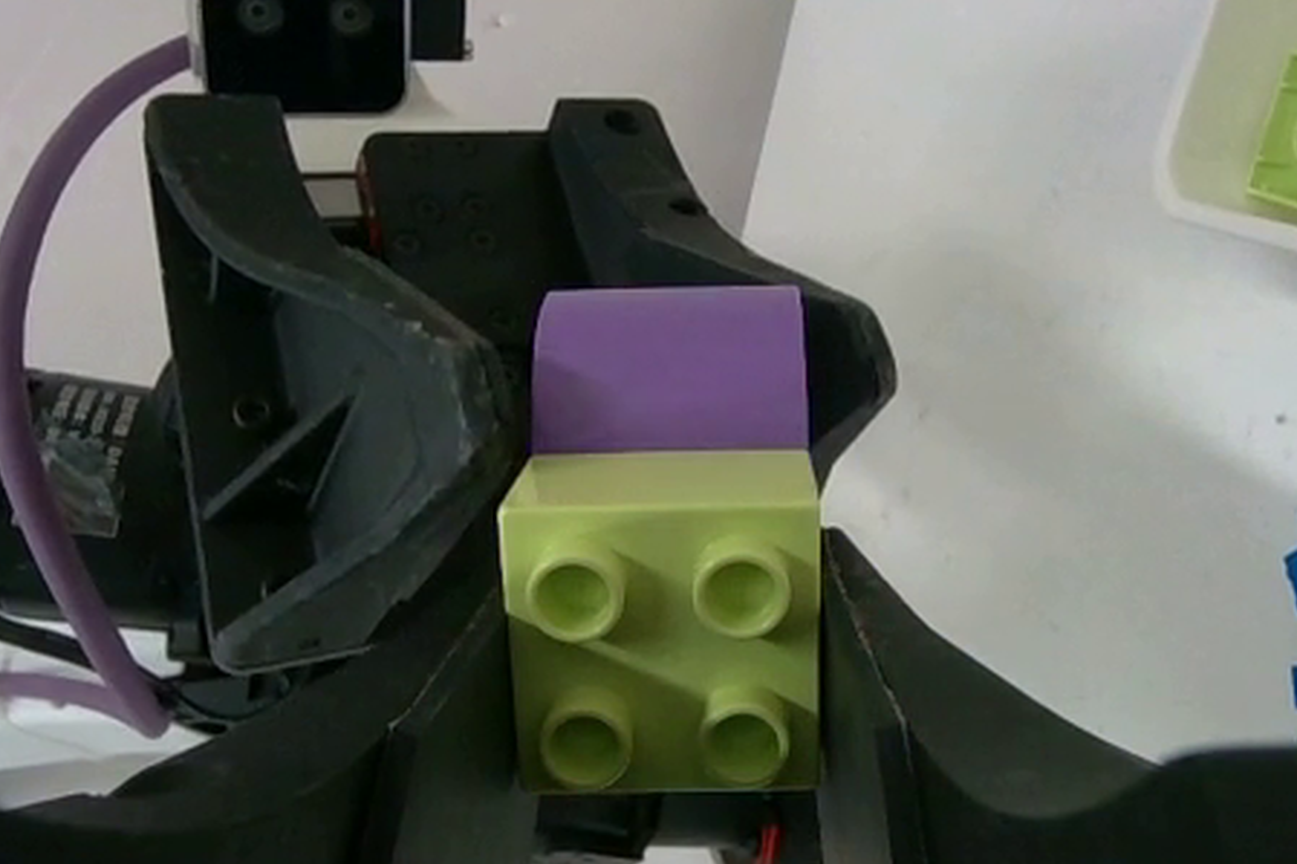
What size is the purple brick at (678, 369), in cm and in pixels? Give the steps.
Physical size ≈ 3.1 cm
Edge pixels: (534, 372), (805, 367)
Size in the image = √((805 − 534)² + (372 − 367)²) = 271 px
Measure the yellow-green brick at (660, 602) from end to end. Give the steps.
Physical size ≈ 3.5 cm
Edge pixels: (660, 455), (660, 790)
Size in the image = 790 − 455 = 335 px
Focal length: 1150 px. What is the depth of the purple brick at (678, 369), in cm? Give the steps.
Depth = focal length × physical size ÷ size in the image = 1150 × 3.1 ÷ 271 = 13.2 cm
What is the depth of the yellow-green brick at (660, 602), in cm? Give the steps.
Depth = focal length × physical size ÷ size in the image = 1150 × 3.5 ÷ 335 = 12.0 cm
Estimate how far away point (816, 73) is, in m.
0.631
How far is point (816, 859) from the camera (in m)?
0.482
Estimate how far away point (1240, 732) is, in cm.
28.6
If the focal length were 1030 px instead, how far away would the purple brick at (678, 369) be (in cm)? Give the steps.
Depth = focal length × physical size ÷ size in the image = 1030 × 3.1 ÷ 271 = 11.8 cm
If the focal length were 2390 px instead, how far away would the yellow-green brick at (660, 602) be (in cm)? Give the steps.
Depth = focal length × physical size ÷ size in the image = 2390 × 3.5 ÷ 335 = 25.0 cm
